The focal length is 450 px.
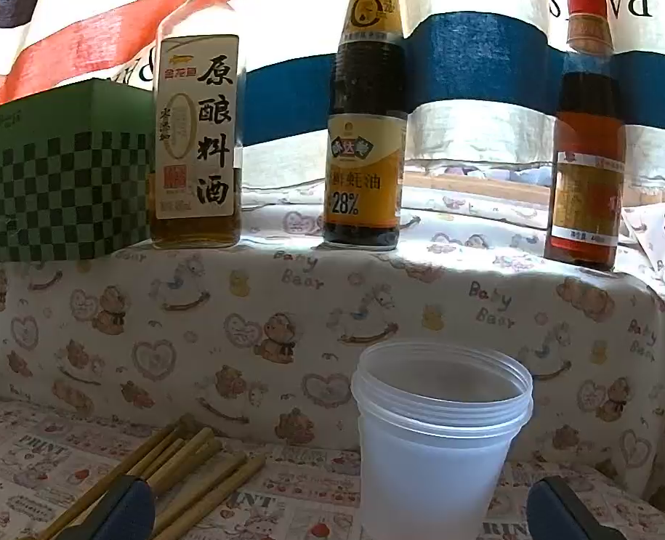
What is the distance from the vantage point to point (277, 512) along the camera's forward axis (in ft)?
0.794

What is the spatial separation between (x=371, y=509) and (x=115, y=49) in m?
0.460

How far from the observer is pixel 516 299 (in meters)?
0.281

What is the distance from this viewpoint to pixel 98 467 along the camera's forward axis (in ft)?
0.875

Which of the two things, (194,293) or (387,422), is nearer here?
(387,422)

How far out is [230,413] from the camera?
0.317 m

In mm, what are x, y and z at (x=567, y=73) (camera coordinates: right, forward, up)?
(187, 305, 170)

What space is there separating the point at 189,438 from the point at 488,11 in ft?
1.234

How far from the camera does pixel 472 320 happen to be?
286 millimetres

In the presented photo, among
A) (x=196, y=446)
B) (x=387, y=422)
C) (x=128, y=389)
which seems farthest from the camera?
(x=128, y=389)

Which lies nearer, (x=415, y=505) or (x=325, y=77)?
(x=415, y=505)

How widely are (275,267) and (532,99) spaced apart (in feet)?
0.700

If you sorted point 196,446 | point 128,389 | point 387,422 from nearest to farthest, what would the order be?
point 387,422, point 196,446, point 128,389

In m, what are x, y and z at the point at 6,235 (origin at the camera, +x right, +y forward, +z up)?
(-0.263, 0.292, 0.041)

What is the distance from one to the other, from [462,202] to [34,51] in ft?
1.467

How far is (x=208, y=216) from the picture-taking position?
1.043 ft

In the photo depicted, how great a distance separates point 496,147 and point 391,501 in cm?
22.3

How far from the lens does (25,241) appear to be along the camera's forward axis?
29.1 centimetres

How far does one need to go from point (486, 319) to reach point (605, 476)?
7.01 inches

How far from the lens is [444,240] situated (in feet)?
1.237

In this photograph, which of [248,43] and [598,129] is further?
[248,43]

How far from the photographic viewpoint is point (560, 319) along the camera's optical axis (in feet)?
0.922

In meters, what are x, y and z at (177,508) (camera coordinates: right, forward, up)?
(-0.098, 0.236, -0.144)
